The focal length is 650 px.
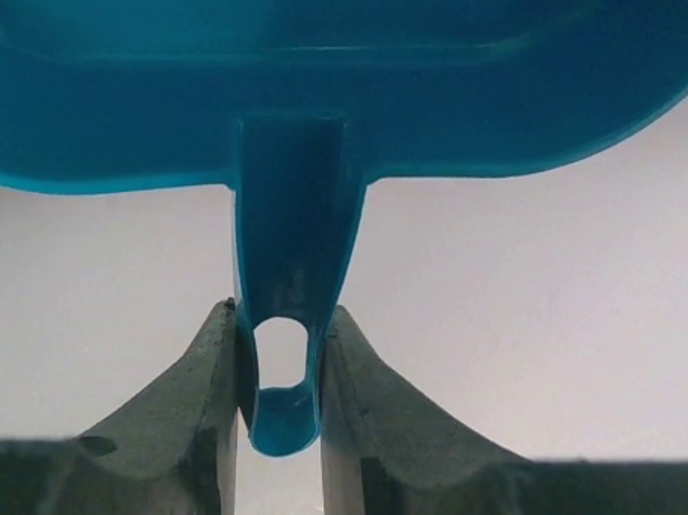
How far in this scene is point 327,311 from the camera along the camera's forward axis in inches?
4.68

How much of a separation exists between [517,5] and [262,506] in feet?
0.882

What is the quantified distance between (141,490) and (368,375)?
0.198ft

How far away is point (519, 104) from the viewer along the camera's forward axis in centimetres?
10.5

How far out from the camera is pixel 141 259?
0.319m

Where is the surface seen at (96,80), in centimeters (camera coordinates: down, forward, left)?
(-2.7, 9.8, 3.9)

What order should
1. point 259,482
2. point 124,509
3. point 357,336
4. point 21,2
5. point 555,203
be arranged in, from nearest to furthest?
point 124,509, point 21,2, point 357,336, point 259,482, point 555,203

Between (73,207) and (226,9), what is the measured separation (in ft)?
0.806

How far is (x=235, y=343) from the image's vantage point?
112 millimetres

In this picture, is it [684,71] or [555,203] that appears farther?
[555,203]

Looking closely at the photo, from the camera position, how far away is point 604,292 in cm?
33.9

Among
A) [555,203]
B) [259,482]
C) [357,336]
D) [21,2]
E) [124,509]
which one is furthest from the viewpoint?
[555,203]

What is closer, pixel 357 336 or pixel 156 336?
pixel 357 336

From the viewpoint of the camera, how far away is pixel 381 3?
10.7 centimetres

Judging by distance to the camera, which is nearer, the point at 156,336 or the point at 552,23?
the point at 552,23

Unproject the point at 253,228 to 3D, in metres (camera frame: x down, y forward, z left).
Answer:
(-0.005, 0.105, 0.015)

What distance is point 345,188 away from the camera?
0.332ft

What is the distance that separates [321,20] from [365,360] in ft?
0.185

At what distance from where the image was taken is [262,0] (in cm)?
10.3

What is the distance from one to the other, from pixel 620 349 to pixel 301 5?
0.287 metres

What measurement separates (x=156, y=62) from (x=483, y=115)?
53 mm

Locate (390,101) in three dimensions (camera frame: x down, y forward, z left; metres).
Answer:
(-0.025, 0.104, -0.007)

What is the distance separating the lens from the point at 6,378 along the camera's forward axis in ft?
1.010
